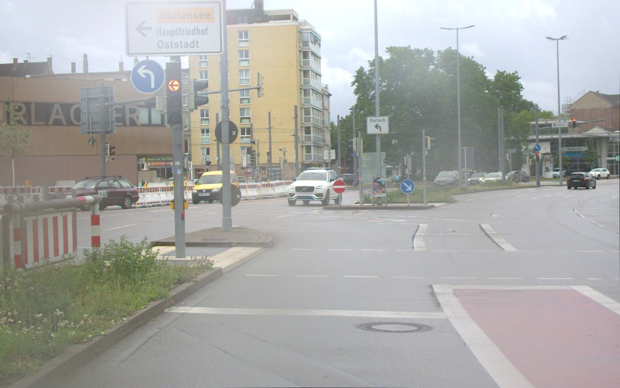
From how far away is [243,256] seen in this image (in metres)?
20.1

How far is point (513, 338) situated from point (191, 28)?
10.6m

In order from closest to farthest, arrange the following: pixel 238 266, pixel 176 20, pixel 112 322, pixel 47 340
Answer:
pixel 47 340, pixel 112 322, pixel 238 266, pixel 176 20

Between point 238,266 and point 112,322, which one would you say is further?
point 238,266

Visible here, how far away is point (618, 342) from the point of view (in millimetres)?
10314

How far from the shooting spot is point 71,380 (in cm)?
786

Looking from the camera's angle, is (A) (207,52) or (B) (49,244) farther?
(A) (207,52)

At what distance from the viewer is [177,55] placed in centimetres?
1939

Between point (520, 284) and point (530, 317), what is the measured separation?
3.71 metres

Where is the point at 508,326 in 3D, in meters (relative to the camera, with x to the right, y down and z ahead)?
(2.02, 1.37, 11.17)

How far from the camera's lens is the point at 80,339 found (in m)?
8.28

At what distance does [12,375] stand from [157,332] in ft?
9.61

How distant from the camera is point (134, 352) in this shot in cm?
927

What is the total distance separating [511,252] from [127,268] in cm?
1071

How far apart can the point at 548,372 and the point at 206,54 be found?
12.0 metres

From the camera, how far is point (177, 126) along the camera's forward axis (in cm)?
7233

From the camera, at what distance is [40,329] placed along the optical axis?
9.42 meters

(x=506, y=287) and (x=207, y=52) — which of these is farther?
(x=207, y=52)

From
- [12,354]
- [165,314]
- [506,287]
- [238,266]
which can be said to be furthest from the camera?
[238,266]

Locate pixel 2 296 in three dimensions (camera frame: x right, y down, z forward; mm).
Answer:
(-3128, 1075, 11328)

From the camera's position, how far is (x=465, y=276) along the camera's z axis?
55.0 ft

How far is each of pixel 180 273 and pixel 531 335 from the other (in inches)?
211

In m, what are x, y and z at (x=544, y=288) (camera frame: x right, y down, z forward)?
(3.17, 1.31, 14.81)
